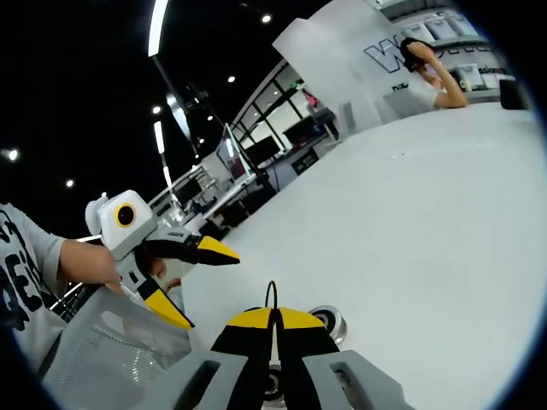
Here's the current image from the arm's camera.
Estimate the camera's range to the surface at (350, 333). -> 124 mm
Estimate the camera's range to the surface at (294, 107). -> 3149 mm
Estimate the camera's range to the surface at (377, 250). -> 188 mm
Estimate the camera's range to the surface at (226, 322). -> 226 mm
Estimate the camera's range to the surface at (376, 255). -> 182 mm
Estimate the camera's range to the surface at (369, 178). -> 360 mm
